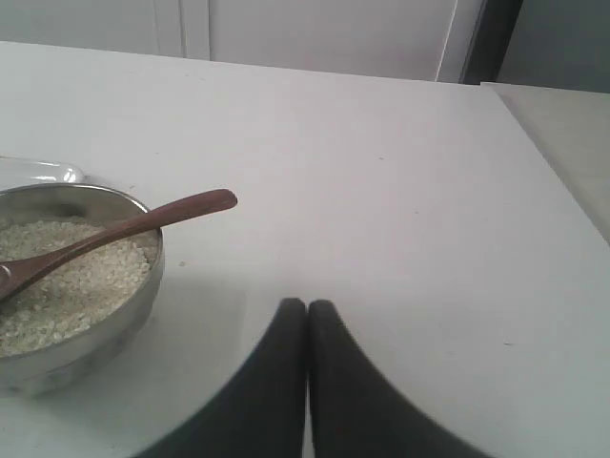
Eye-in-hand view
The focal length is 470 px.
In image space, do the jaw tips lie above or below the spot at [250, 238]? The jaw tips appear below the spot at [250, 238] in the image.
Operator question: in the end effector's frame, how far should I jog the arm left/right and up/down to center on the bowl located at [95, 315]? To line the gripper up with the bowl located at [95, 315] in its own frame, it should move 0.113 metres to the left and 0.076 metres down.
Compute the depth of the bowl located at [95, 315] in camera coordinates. The bowl located at [95, 315] sits about 0.262 metres away.
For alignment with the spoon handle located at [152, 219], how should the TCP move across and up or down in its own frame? To center the spoon handle located at [152, 219] on the tool axis, the gripper moves 0.090 metres to the left and 0.036 metres down.
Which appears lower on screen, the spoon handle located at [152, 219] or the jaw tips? The jaw tips are lower in the picture.
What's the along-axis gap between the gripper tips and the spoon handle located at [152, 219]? Roughly 0.167 metres.
